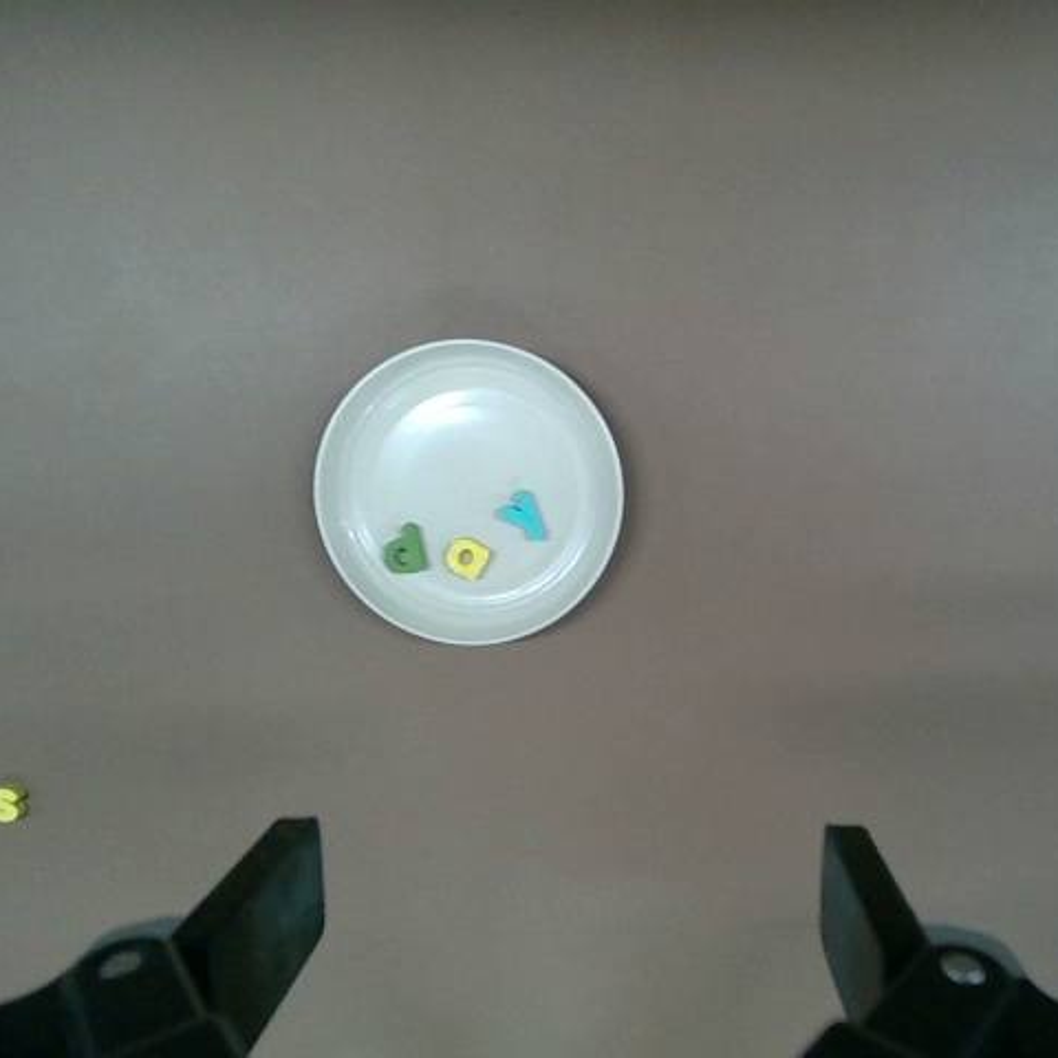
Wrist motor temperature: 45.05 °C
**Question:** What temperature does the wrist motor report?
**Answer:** 45.05 °C

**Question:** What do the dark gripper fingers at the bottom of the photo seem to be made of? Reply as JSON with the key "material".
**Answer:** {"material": "plastic"}

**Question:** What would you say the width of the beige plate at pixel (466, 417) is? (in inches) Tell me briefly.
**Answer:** Somewhere near 8.0 in.

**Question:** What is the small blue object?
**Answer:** A letter Y

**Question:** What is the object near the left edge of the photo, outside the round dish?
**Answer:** It is a small yellow letter S.

